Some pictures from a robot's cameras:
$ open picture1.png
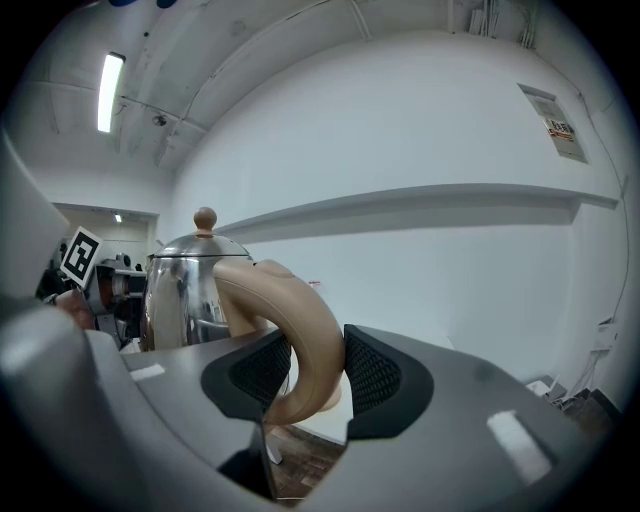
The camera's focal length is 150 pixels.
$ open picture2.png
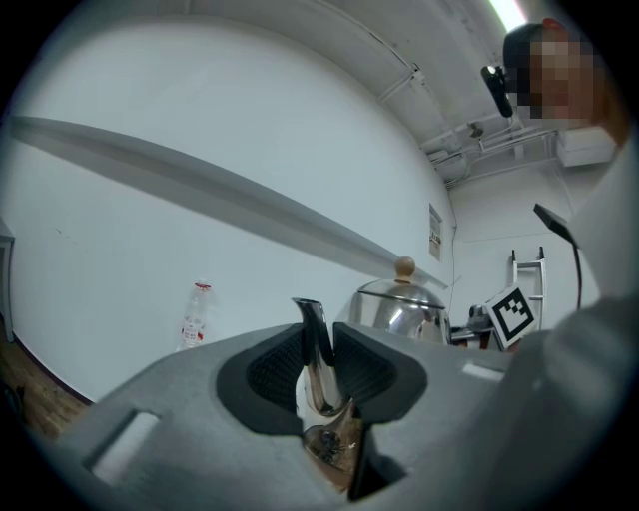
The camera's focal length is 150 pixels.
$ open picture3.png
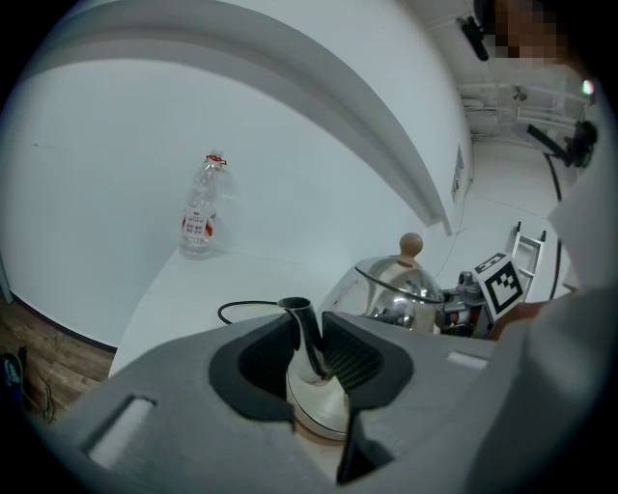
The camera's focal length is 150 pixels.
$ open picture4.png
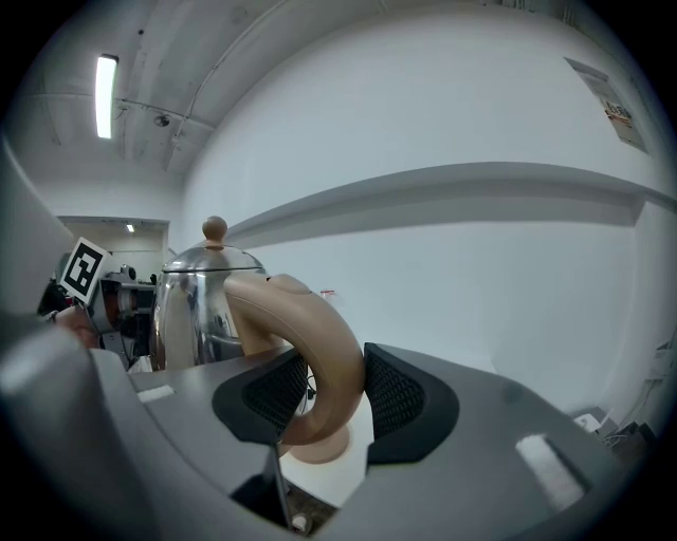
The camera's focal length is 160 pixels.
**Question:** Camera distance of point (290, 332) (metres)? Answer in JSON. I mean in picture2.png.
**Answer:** {"estimate_m": 0.094}

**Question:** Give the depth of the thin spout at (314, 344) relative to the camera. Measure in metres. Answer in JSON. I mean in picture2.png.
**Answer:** {"estimate_m": 0.102}

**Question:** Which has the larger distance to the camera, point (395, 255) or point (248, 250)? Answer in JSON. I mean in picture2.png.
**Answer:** {"estimate": "point (395, 255)"}

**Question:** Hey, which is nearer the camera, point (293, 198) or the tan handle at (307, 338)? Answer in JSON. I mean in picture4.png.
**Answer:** {"estimate": "tan handle at (307, 338)"}

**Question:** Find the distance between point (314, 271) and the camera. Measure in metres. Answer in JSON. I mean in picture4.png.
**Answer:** {"estimate_m": 0.729}

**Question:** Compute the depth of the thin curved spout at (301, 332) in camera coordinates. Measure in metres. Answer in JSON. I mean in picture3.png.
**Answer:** {"estimate_m": 0.092}

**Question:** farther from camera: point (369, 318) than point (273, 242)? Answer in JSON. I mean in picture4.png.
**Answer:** {"estimate": false}

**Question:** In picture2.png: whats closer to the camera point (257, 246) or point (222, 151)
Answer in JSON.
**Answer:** {"estimate": "point (222, 151)"}

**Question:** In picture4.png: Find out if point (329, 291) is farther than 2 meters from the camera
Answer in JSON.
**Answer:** {"estimate": false}

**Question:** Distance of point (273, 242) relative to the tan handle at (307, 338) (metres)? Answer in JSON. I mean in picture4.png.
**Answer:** {"estimate_m": 0.871}

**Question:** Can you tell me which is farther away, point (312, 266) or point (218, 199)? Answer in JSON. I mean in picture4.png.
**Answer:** {"estimate": "point (218, 199)"}

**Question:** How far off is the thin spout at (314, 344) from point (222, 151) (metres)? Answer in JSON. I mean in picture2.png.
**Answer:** {"estimate_m": 0.572}

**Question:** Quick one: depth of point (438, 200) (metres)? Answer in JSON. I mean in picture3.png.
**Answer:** {"estimate_m": 0.733}

